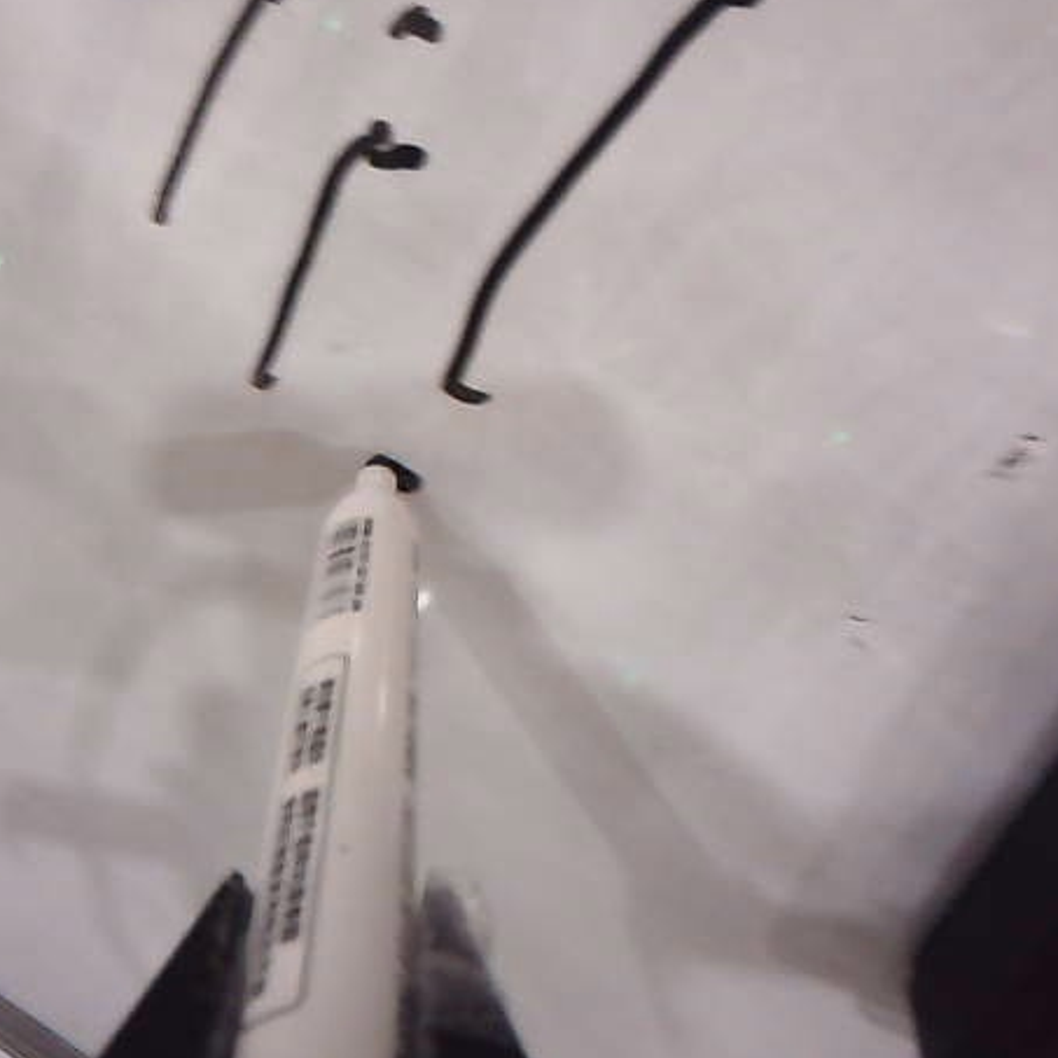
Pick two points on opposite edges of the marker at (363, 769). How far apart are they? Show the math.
Real size ≈ 1.3 cm
Endpoints: (280, 761), (411, 774)
Apparent size = sqrt((411 - 280)^2 + (774 - 761)^2) = 132 px
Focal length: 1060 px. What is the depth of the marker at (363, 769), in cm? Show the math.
Depth = focal length * real size / apparent size = 1060 * 1.3 / 132 = 10.4 cm
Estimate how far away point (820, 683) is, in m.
0.174
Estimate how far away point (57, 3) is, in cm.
16.4
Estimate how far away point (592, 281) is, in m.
0.158
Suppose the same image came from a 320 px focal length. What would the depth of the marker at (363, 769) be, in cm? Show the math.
Depth = focal length * real size / apparent size = 320 * 1.3 / 132 = 3.2 cm
